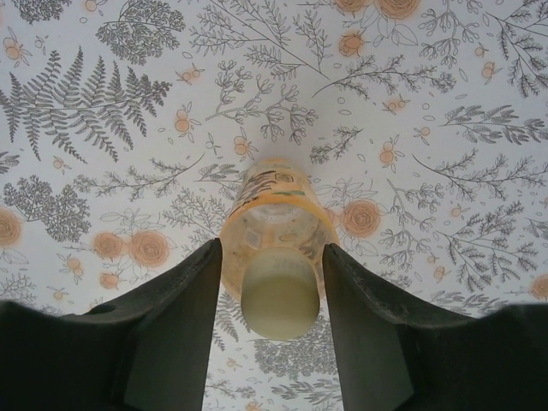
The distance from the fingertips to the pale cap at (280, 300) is 3.2 cm.
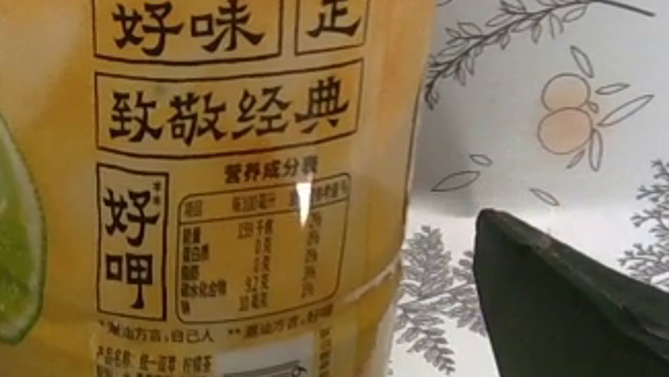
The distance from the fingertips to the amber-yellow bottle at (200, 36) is 7.6 cm.
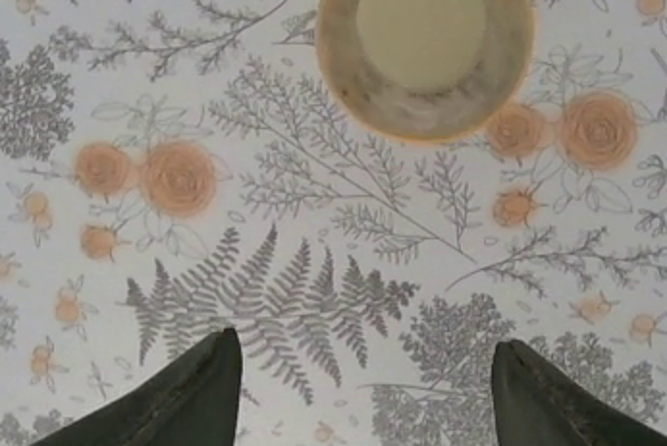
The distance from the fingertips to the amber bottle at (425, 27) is 7.8 cm.
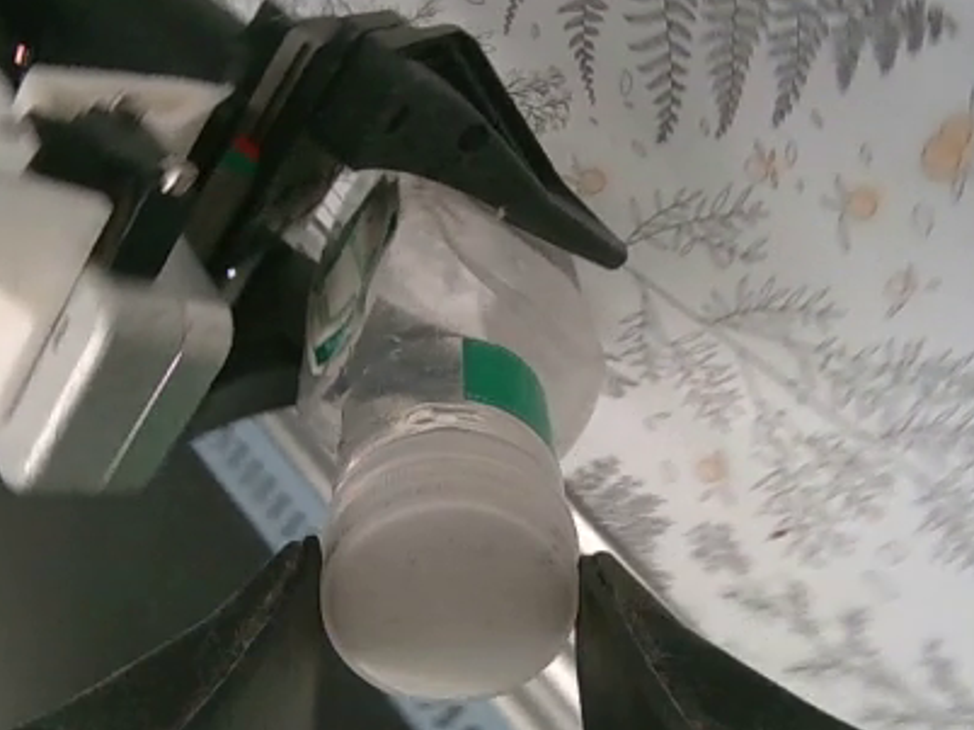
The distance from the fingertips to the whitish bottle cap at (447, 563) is 1.4 cm.
